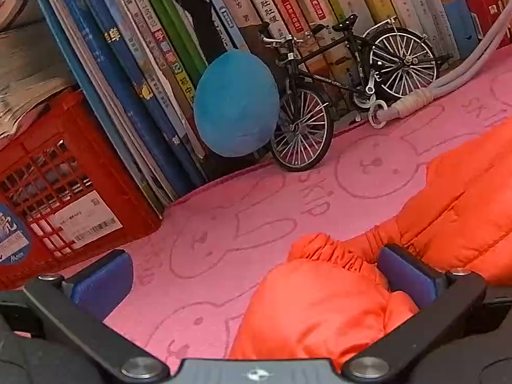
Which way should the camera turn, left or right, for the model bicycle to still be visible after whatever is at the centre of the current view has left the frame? right
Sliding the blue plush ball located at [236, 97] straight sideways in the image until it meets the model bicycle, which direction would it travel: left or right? right
